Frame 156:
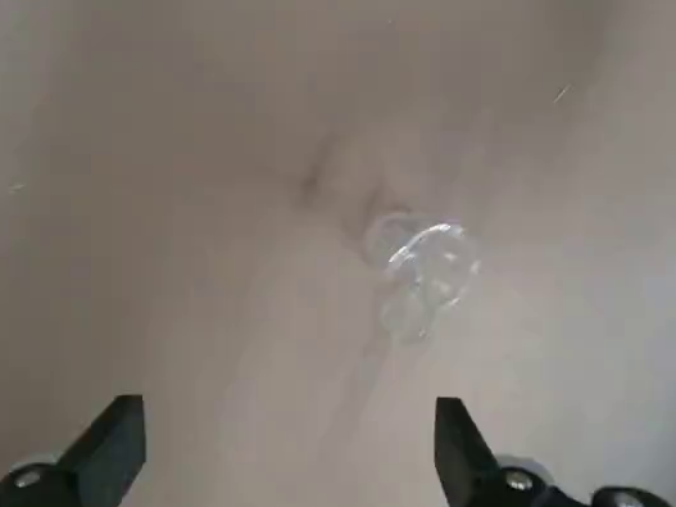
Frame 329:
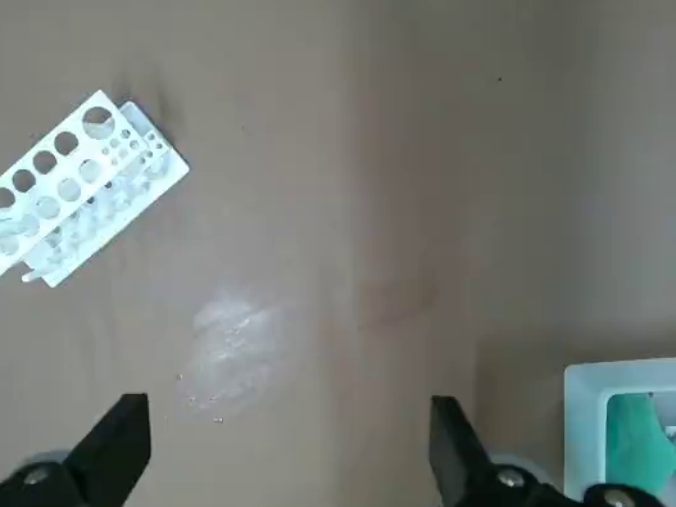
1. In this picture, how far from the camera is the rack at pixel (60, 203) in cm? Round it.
Around 47 cm.
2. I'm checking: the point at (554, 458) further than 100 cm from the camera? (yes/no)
No.
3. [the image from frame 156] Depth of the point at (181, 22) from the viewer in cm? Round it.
Around 26 cm.
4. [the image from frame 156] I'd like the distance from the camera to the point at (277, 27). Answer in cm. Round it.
Around 28 cm.
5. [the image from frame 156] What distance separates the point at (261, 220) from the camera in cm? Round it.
Around 30 cm.
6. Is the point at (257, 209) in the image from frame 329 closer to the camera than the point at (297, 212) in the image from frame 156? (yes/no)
No.
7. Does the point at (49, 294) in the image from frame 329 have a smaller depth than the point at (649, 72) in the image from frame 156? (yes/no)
No.
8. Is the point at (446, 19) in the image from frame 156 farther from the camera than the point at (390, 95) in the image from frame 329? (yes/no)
No.
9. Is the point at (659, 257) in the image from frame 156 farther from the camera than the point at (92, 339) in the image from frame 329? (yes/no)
No.
